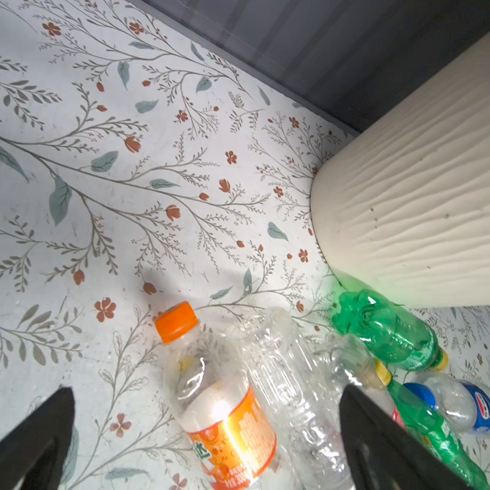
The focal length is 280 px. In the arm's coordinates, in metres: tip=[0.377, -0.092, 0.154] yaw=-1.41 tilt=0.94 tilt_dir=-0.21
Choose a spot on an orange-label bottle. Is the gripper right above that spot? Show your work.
Orange-label bottle: at (236, 444)
Spot straight below the gripper: (122, 382)
Gap right in the picture ≈ 0.066 m
Gap up in the picture ≈ -0.034 m
Picture right, in the arm's axes = (cos(yaw), sin(yaw)) = (cos(-1.41), sin(-1.41)) = (0.160, -0.987)
Picture up, in the arm's axes = (-sin(yaw), cos(yaw)) = (0.987, 0.160)
Move = gap right × picture right + gap up × picture up = 0.066 × (0.160, -0.987) + (-0.034) × (0.987, 0.160) = (-0.023, -0.071) m
Target = tip + move = (0.377, -0.092) + (-0.023, -0.071) = (0.354, -0.163) m
Length of the move = √((-0.023)² + (-0.071)²) = 0.075 m
Lined up (within 0.02 m)? 0.075 ≥ 0.02, so no
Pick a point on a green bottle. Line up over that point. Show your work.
Green bottle: at (397, 335)
Spot straight below the gripper: (122, 382)
Gap right in the picture ≈ 0.269 m
Gap up in the picture ≈ 0.036 m
Picture right, in the arm's axes = (cos(yaw), sin(yaw)) = (cos(-1.41), sin(-1.41)) = (0.160, -0.987)
Picture up, in the arm's axes = (-sin(yaw), cos(yaw)) = (0.987, 0.160)
Move = gap right × picture right + gap up × picture up = 0.269 × (0.160, -0.987) + 0.036 × (0.987, 0.160) = (0.079, -0.260) m
Target = tip + move = (0.377, -0.092) + (0.079, -0.260) = (0.456, -0.352) m
Length of the move = √(0.079² + (-0.260)²) = 0.272 m
Lined up already (within 0.02 m)? 0.272 ≥ 0.02, so no
